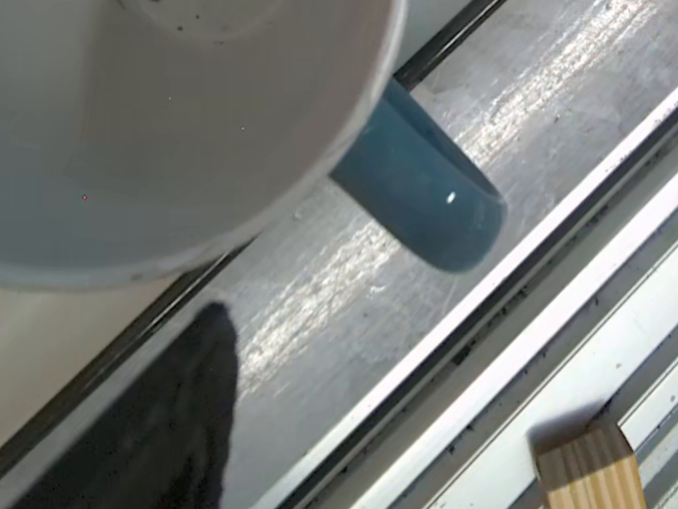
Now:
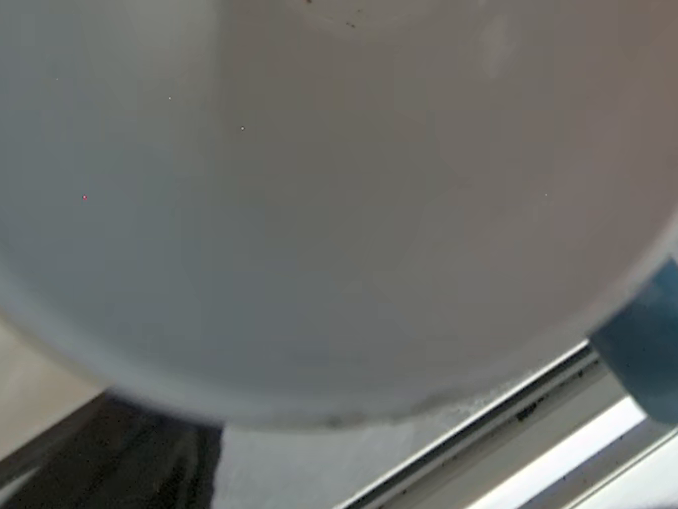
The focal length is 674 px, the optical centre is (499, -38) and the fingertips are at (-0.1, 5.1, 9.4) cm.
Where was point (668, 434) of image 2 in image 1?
[582, 341]
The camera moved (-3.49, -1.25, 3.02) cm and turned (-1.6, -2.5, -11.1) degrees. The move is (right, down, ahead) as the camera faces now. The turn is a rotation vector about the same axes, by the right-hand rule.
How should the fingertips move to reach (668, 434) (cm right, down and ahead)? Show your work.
Same point in image 1: (582, 341)
Lens distortion: small
Corrected for the turn = (582, 341) rotated by (1.6, 2.5, 11.1) degrees = (538, 330)
Parallax in x = 538 - 668 = -130 px
Pixels from centre = 538 - 499 = 39 px
Depth = (focal length · move right - pixels from centre · move ahead) / parallax = (674 · (-3.49) - 39 · 3.02) / (-130) = (-2352.26 - 117.78) / (-130) = -2470.04 / (-130) = 19.0 cm
Right of the camera ≈ 4.8 cm
Down from the camera ≈ 12.5 cm
From the fingertips = (right, down, depth) - fingertips = (4.8, 12.5, 19.0) - (-0.1, 5.1, 9.4) = (4.9, 7.4, 9.6) cm
Is that point where the fingertips would close? no
